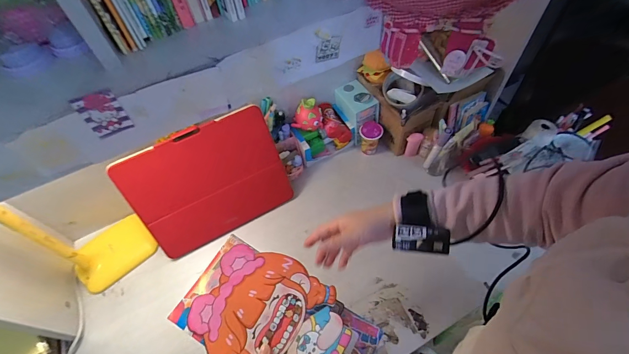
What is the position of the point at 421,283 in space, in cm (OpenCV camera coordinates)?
(20.8, 20.6, 61.9)

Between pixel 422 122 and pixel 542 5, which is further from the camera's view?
pixel 422 122

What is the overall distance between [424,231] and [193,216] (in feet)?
1.474

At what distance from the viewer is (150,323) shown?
1.910 ft

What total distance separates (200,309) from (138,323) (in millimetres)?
246

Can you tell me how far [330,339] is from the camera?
41.3 cm

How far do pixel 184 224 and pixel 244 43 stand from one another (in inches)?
16.86

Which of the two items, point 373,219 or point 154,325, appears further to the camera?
point 154,325

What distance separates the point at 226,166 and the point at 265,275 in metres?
0.273

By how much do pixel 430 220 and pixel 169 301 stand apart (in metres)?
0.499

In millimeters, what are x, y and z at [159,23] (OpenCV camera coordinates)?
(-153, -152, 316)

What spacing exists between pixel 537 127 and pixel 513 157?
0.121 m

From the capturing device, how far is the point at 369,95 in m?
0.726

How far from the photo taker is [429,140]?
0.727 meters

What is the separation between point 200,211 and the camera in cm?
64.5

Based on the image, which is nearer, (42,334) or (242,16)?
(242,16)

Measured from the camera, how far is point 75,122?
30.0cm

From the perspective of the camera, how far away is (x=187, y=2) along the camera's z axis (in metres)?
0.317

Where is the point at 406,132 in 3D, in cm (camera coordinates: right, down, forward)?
(20.9, -10.2, 72.3)

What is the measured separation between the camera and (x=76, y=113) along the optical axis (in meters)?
0.294

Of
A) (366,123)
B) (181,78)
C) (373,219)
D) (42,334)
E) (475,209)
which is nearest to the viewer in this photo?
(181,78)

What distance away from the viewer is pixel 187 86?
0.323m

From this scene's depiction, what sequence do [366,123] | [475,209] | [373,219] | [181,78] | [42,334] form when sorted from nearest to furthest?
[181,78] < [475,209] < [373,219] < [42,334] < [366,123]
